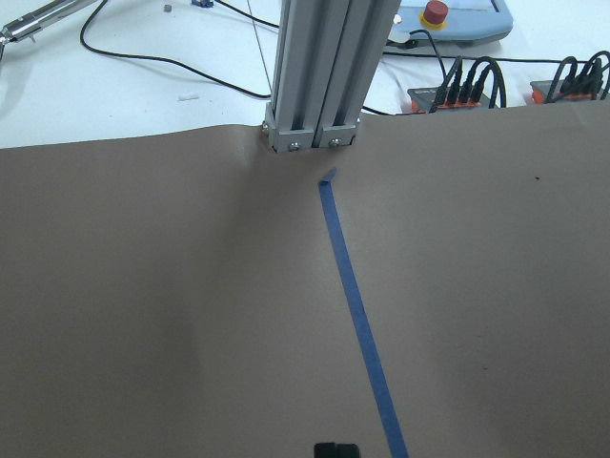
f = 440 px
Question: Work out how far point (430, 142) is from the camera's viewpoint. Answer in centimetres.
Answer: approx. 38.0 cm

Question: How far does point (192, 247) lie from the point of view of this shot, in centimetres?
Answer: approx. 30.4 cm

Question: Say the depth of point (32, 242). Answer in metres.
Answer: approx. 0.288 m

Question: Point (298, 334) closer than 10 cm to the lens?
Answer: no

